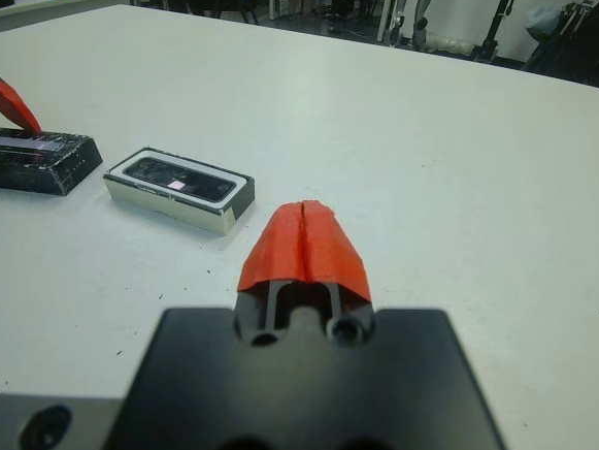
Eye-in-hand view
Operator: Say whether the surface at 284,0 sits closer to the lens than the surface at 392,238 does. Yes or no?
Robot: No.
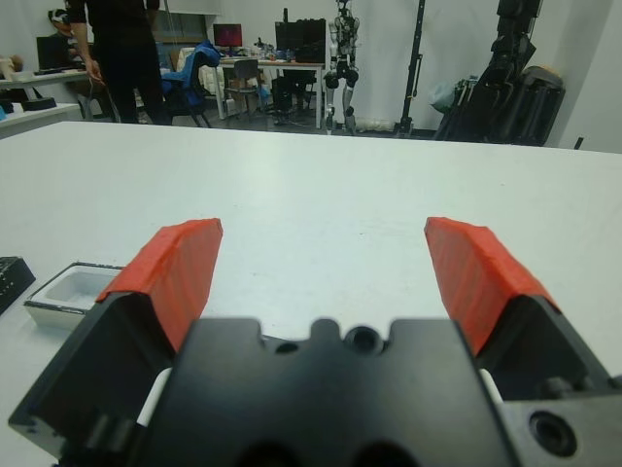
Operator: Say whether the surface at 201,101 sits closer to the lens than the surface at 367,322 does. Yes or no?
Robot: No.
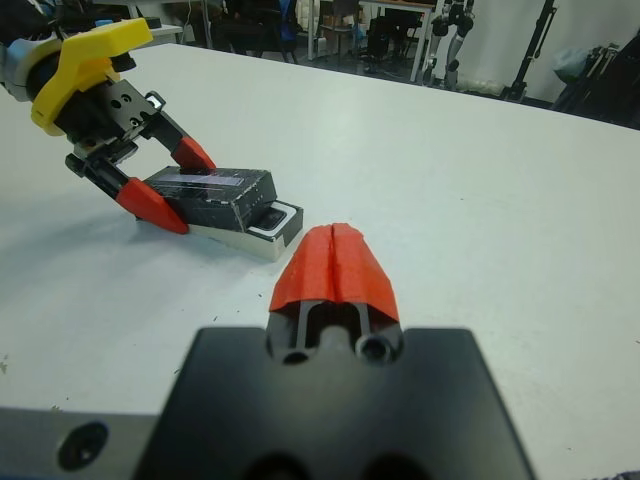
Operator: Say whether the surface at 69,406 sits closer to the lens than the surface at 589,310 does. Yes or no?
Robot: Yes.
